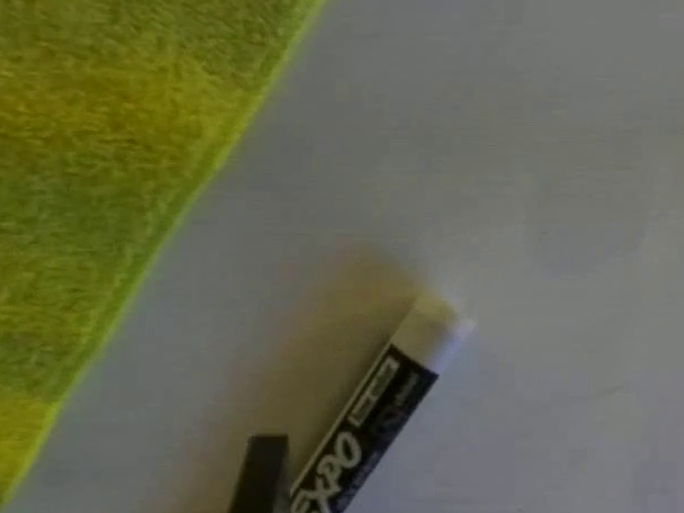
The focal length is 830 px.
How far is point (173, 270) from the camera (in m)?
0.220
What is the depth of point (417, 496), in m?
0.262
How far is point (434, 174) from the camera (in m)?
0.229
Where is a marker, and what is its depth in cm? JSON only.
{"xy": [371, 424], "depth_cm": 23.8}
